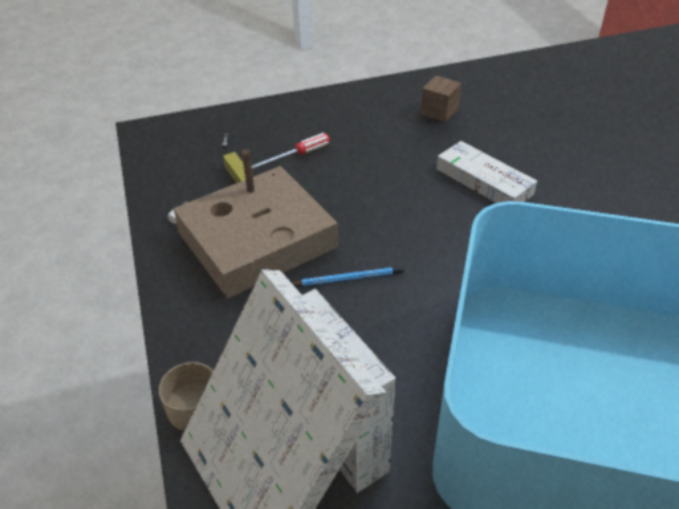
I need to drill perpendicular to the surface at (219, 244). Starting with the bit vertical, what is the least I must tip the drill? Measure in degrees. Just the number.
0
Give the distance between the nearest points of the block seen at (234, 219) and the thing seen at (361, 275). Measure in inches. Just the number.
1.0
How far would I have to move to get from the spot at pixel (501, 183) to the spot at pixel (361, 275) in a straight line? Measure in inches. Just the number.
9.4
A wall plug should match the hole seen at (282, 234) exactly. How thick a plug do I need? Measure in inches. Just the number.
1.1
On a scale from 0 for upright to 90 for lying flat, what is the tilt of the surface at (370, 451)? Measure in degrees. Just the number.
0
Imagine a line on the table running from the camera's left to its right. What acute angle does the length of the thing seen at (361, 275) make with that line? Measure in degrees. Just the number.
9
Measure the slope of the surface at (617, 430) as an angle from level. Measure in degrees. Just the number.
0
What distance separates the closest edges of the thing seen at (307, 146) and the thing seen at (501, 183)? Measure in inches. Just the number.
6.4
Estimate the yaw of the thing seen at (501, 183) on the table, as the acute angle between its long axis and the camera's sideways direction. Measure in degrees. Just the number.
46
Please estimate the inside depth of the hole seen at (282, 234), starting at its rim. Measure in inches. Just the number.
0.2
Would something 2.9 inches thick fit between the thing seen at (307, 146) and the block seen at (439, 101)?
Yes.
